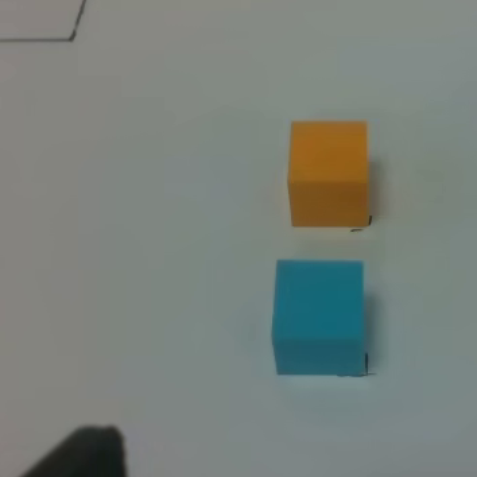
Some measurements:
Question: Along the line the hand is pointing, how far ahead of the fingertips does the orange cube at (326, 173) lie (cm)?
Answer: 29.7 cm

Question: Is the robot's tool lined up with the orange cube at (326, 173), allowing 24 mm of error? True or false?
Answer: False

